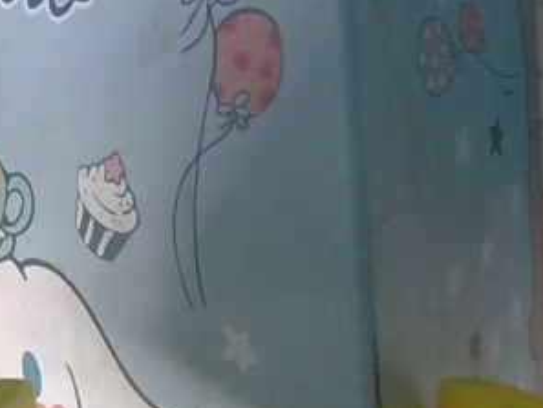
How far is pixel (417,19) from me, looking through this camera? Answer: 9.4 centimetres
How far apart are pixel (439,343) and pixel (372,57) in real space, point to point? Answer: 4.1 centimetres
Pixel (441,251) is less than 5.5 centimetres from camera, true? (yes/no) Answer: no
